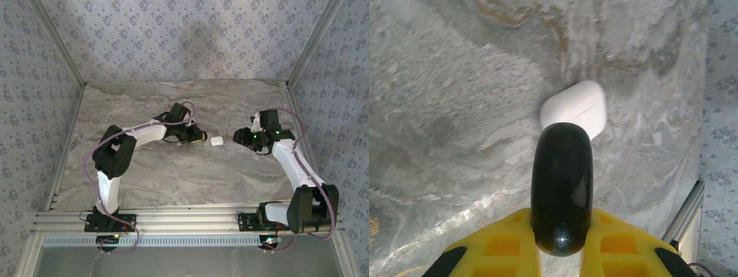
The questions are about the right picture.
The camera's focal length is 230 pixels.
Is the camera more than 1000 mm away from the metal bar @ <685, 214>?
No
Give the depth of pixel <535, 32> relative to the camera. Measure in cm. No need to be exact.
14 cm
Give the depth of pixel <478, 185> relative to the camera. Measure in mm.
132 mm
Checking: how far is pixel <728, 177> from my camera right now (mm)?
544 mm
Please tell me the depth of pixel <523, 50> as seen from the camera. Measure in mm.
140 mm
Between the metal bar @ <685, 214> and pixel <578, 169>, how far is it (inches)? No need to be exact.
21 in
